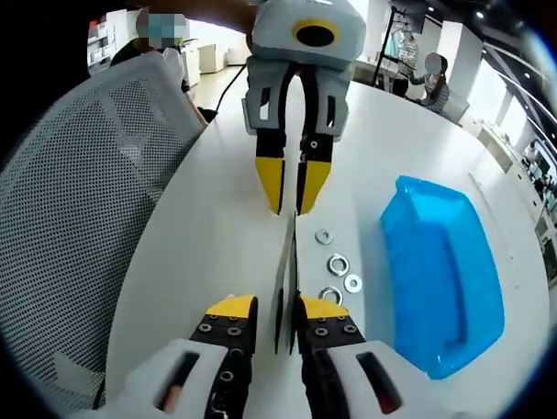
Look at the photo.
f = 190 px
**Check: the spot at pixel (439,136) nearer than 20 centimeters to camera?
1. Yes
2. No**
2.

